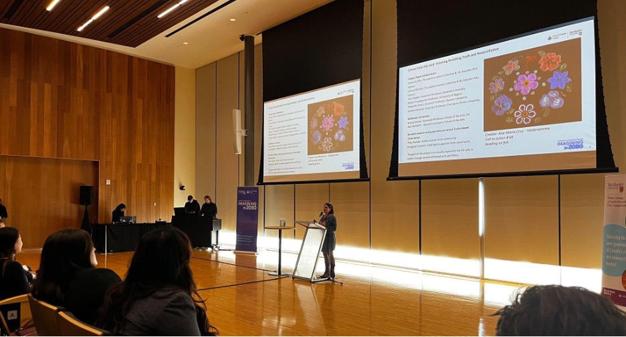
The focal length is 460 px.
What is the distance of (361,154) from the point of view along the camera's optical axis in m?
8.30

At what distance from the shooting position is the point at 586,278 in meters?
6.05

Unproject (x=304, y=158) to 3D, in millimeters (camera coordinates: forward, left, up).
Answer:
(9438, 171, 198)

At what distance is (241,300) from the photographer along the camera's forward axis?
223 inches

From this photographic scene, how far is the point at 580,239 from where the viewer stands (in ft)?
20.1

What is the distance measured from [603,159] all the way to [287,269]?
511cm

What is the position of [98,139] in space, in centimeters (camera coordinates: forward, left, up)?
(1172, 543, 74)

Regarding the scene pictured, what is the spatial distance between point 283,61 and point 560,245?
6464 mm

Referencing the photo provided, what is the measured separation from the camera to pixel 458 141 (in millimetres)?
6836

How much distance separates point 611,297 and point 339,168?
5.03m

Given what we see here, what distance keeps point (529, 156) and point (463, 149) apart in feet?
3.12

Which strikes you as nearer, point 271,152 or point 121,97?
point 271,152

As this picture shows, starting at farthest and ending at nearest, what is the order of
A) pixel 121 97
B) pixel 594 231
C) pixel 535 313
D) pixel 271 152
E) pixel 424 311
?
pixel 121 97, pixel 271 152, pixel 594 231, pixel 424 311, pixel 535 313

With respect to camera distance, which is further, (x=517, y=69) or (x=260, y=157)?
(x=260, y=157)

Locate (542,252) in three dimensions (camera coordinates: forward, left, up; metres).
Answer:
(6.49, -3.22, -1.18)

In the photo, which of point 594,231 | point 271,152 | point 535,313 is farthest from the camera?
point 271,152

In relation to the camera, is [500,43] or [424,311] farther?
[500,43]

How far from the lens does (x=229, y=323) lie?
181 inches

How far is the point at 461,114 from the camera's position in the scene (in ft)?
22.3

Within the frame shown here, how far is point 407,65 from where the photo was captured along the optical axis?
25.0 feet

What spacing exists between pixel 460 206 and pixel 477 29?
9.00 feet

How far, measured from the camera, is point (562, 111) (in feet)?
19.1

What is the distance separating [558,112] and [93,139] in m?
10.4
